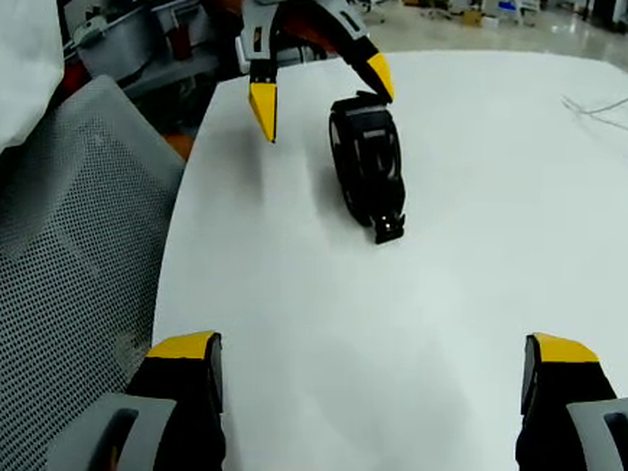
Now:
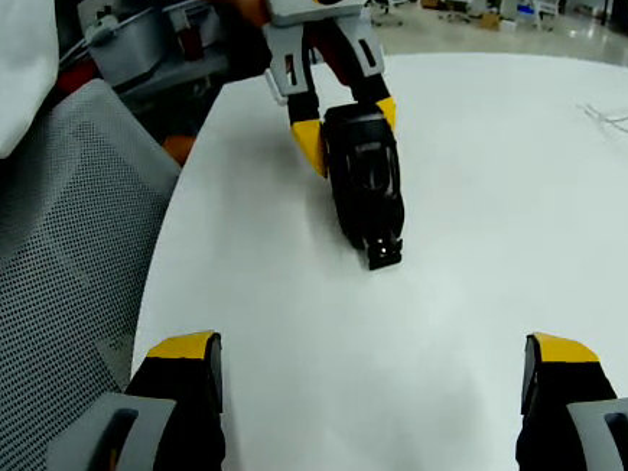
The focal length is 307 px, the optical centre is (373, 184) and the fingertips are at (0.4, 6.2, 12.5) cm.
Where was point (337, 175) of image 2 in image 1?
[342, 160]
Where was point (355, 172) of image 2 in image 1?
[364, 155]
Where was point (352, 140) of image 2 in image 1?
[358, 128]
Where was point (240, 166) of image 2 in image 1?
[244, 158]
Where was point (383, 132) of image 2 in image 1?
[386, 121]
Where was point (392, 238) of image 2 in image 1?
[395, 215]
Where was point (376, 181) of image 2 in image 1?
[382, 162]
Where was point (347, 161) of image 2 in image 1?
[355, 145]
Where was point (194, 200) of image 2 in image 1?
[200, 192]
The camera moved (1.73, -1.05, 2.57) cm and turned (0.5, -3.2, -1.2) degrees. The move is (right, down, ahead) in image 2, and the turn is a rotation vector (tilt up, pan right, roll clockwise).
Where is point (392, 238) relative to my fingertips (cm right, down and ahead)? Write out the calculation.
In image 1: (395, 215)
Lens distortion: small
Without the rotation = (395, 215) rotated by (-0.5, 3.2, 1.2) degrees = (412, 219)
Disparity in x = 412 - 392 = 20 px
Pixels from centre = 412 - 373 = 39 px
Depth = (focal length · move right - pixels from centre · move ahead) / disparity = (307 · 1.73 - 39 · 2.57) / 20 = (531.11 - 100.23) / 20 = 430.88 / 20 = 21.5 cm
Right of the camera = (x - centre x) · depth / focal length = (392 - 373) · 21.5 / 307 = 1.3 cm
Down from the camera = (y - centre y) · depth / focal length = (238 - 184) · 21.5 / 307 = 3.8 cm
Offset = (right, down, depth) - fingertips = (1.3, 3.8, 21.5) - (0.4, 6.2, 12.5) = (0.9, -2.4, 9.0) cm
Between the fingers? no
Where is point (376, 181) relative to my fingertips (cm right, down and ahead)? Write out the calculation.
In image 1: (382, 162)
Lens distortion: small
Without the rotation = (382, 162) rotated by (-0.5, 3.2, 1.2) degrees = (400, 165)
Disparity in x = 400 - 376 = 24 px
Pixels from centre = 400 - 373 = 27 px
Depth = (focal length · move right - pixels from centre · move ahead) / disparity = (307 · 1.73 - 27 · 2.57) / 24 = (531.11 - 69.39) / 24 = 461.72 / 24 = 19.2 cm
Right of the camera = (x - centre x) · depth / focal length = (376 - 373) · 19.2 / 307 = 0.2 cm
Down from the camera = (y - centre y) · depth / focal length = (181 - 184) · 19.2 / 307 = -0.2 cm
Offset = (right, down, depth) - fingertips = (0.2, -0.2, 19.2) - (0.4, 6.2, 12.5) = (-0.2, -6.4, 6.7) cm
Between the fingers? no
